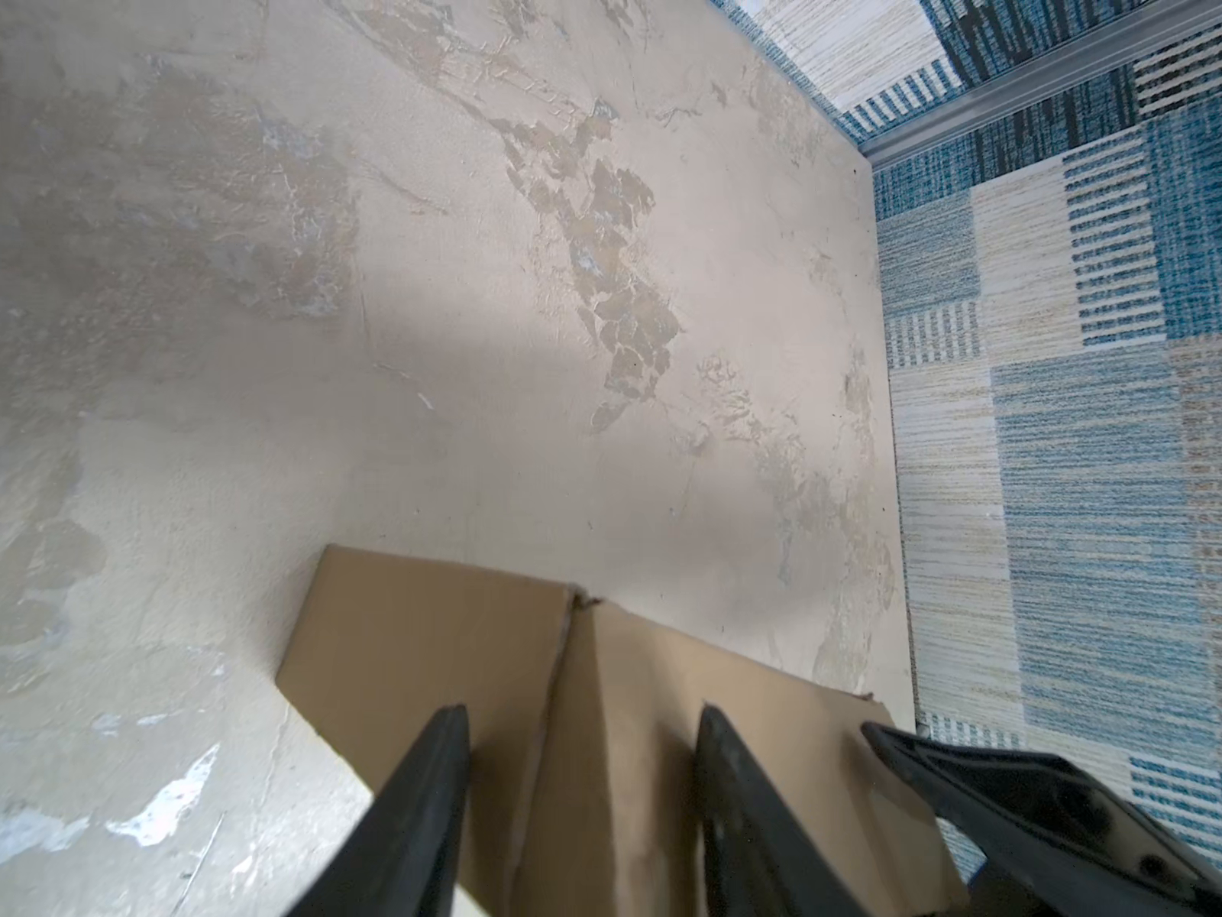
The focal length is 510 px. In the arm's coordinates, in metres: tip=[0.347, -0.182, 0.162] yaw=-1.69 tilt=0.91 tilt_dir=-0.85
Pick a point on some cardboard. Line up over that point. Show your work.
Cardboard: pixel (583, 685)
Spot straight below the gripper: (572, 739)
Gap right in the picture: about -0.006 m, after correcting for the viewing angle (in raw pixels, the point is right of the landing spot)
Gap up in the picture: about 0.011 m
Picture right, in the arm's axes = (cos(yaw), sin(yaw)) = (cos(-1.69), sin(-1.69)) = (-0.119, -0.993)
Picture up, in the arm's axes = (-sin(yaw), cos(yaw)) = (0.993, -0.119)
Move = gap right * picture right + gap up * picture up = -0.006 * (-0.119, -0.993) + 0.011 * (0.993, -0.119) = (0.012, 0.005) m
New position = tip + move = (0.347, -0.182) + (0.012, 0.005) = (0.359, -0.177) m
Length of the move = sqrt(0.012^2 + 0.005^2) = 0.013 m
Already lined up (within 0.02 m)? 0.013 < 0.02, so yes
